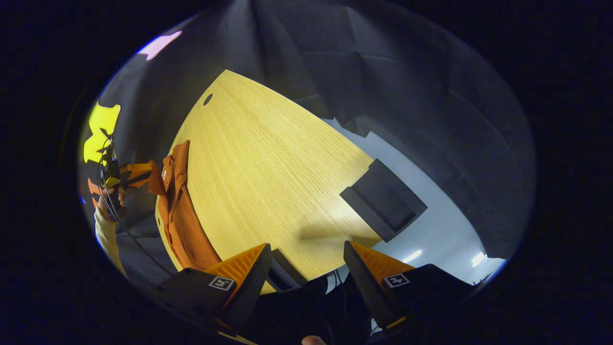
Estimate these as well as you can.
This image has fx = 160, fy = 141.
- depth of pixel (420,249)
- 62.1 cm.
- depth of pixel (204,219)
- 28.8 cm.
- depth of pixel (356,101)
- 67.1 cm.
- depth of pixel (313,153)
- 18.5 cm.
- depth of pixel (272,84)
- 69.2 cm.
